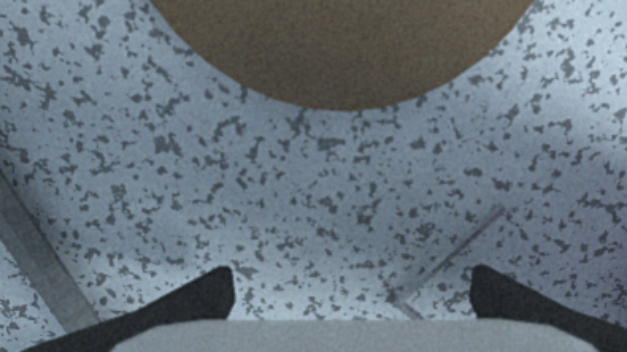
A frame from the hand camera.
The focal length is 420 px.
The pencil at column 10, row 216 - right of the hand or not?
No

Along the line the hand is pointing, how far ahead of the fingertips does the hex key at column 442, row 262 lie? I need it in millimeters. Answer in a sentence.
Counting only the direction the gripper points, the hex key at column 442, row 262 is ahead of the jaw tips by 9 mm.

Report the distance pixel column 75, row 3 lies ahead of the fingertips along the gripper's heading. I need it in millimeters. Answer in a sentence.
The along-axis distance from the fingertips to pixel column 75, row 3 works out to 11 mm.

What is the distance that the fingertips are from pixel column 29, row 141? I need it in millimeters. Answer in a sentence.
Measured at the fingertips, my distance to pixel column 29, row 141 is 93 mm.

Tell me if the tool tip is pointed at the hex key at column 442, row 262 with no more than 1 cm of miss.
No

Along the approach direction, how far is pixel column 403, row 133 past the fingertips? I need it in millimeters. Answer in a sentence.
The forward distance from the fingertips along the gripper's pointing direction to pixel column 403, row 133 is 12 mm.

